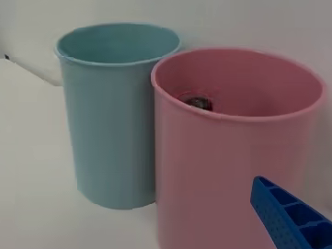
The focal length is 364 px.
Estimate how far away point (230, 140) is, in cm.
30.2
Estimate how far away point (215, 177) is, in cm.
32.8
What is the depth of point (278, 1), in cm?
39.3
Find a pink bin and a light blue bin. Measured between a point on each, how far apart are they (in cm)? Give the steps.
Pink bin: at (236, 188), depth ≈ 32.6 cm
Light blue bin: at (114, 114), depth ≈ 42.9 cm
Difference in the image plane ≈ 12.6 cm
Depth difference = 42.9 - 32.6 = 10.3 cm
Total distance = √(difference in the image plane² + depth difference²) = √(12.6² + 10.3²) = 16.3 cm
